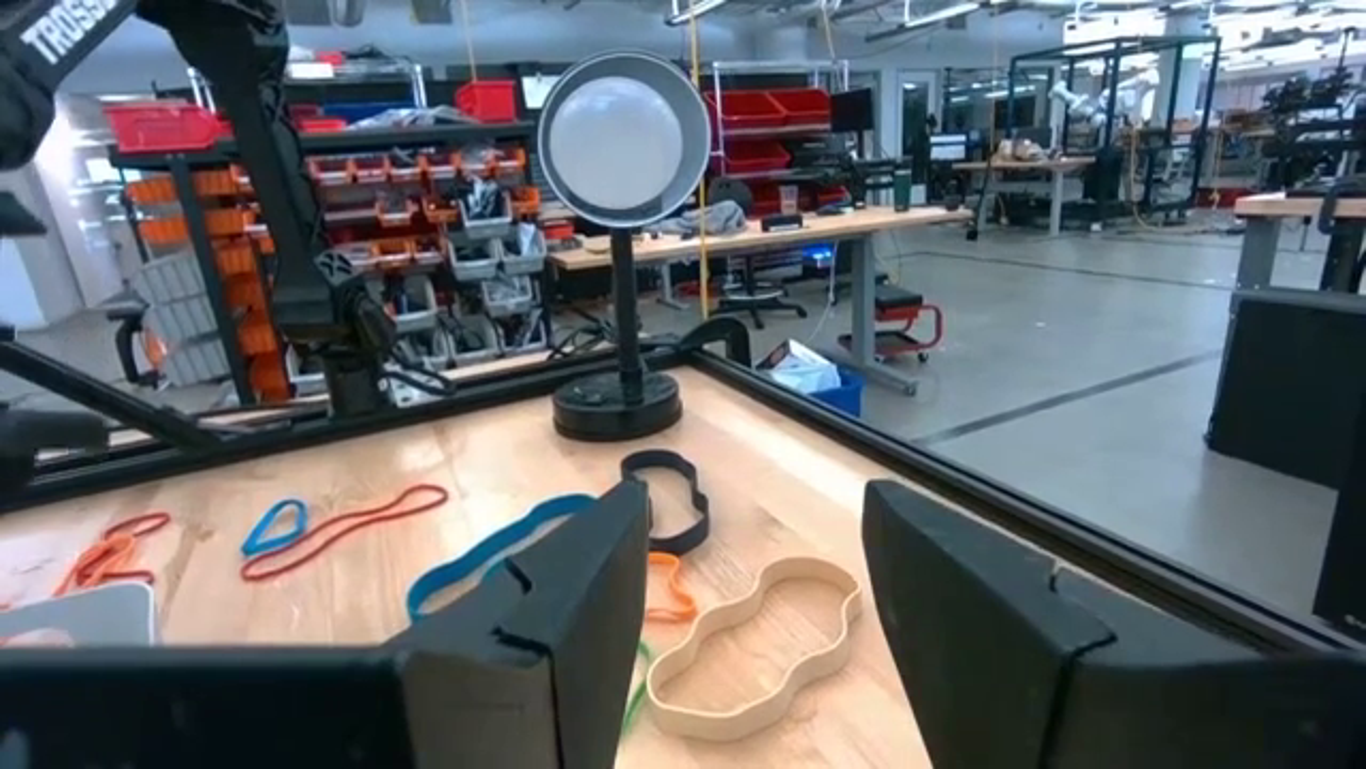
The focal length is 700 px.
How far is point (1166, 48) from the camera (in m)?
4.822
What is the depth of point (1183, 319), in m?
3.475
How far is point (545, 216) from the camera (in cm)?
239.3
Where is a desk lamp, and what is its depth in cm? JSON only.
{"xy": [624, 137], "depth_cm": 49.0}
